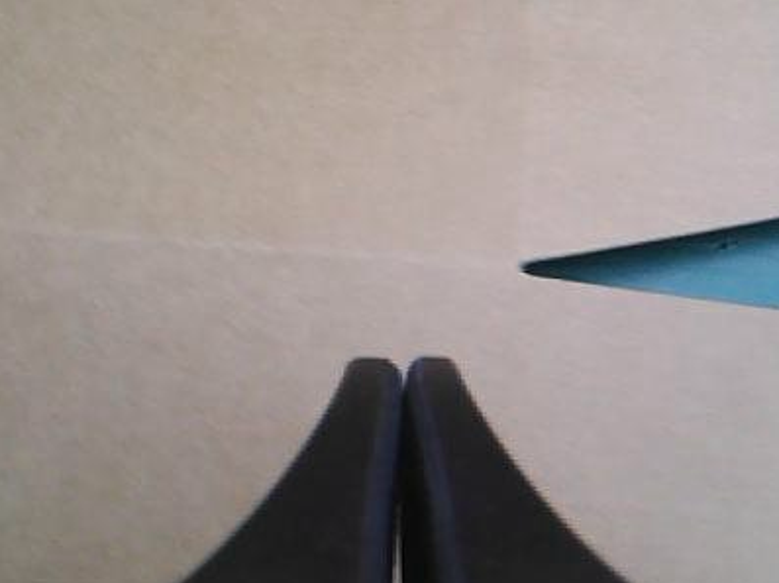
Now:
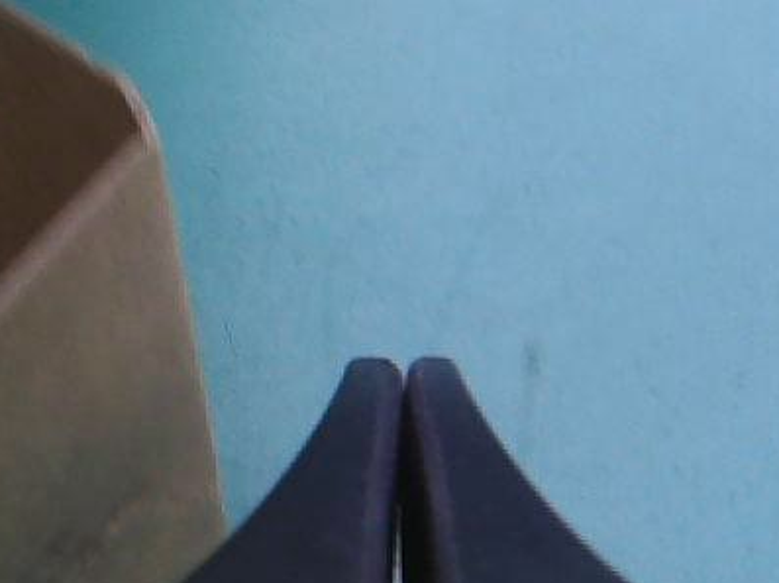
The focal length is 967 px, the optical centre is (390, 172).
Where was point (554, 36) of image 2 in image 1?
out of view
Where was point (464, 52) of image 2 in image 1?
out of view
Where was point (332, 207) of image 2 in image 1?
out of view
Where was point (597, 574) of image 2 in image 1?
on the gripper
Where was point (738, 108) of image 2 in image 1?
out of view
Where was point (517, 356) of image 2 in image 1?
out of view
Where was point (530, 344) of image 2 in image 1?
out of view
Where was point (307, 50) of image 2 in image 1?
out of view
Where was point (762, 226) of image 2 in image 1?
out of view
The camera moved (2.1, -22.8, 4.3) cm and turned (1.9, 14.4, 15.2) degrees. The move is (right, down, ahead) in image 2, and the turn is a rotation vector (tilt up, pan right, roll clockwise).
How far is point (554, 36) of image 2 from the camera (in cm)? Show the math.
Match in image 1: out of view, so can't triangulate
Estimated depth ≈ 37.0 cm
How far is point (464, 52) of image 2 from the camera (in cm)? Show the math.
Match in image 1: out of view, so can't triangulate
Estimated depth ≈ 36.2 cm
